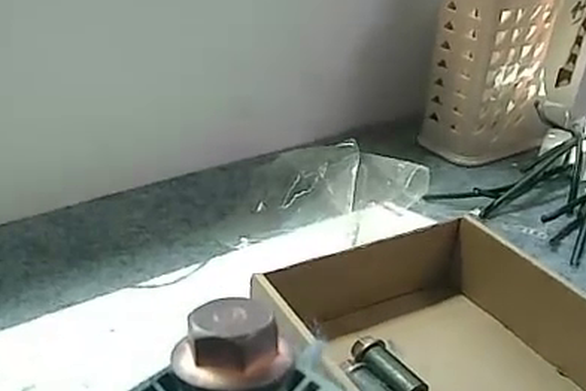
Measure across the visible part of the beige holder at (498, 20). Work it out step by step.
Actual size: about 12.4 cm
Edges: (434, 49), (580, 73)
Size in the image = sqrt((580 - 434)^2 + (73 - 49)^2) = 148 px
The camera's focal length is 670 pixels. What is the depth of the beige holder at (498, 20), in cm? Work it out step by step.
Depth = focal length * actual size / size in the image = 670 * 12.4 / 148 = 56.1 cm
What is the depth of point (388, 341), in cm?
37.7
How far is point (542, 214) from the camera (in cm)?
50.2
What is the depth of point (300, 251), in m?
0.447
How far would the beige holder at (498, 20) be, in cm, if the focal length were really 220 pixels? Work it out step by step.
Depth = focal length * actual size / size in the image = 220 * 12.4 / 148 = 18.4 cm
